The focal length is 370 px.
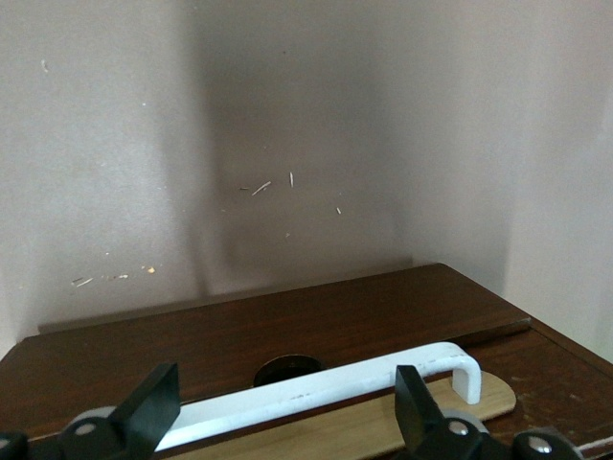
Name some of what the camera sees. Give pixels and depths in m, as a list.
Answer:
- white loop handle [316,387]: 0.155 m

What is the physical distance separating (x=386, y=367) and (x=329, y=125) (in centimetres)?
18.6

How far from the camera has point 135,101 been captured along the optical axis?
24.1 cm

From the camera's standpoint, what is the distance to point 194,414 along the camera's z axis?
5.74 inches

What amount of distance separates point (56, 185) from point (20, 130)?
1.45 inches

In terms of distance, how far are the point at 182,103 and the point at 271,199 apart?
0.299 feet

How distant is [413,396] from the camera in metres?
0.12

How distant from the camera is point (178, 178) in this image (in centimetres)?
26.2

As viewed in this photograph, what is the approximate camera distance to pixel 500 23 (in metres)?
0.30

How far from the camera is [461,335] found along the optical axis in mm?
225

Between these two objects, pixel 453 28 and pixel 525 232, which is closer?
pixel 453 28

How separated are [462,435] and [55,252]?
267 millimetres

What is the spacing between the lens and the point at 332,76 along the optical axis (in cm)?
27.3

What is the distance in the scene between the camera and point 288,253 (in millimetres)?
301

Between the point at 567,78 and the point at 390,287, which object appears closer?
the point at 390,287

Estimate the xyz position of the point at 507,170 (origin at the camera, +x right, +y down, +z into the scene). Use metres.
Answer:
(0.182, -0.059, 0.339)

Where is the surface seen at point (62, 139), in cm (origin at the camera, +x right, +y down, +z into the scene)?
(-15.8, -6.1, 23.5)

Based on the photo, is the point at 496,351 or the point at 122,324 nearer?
the point at 496,351
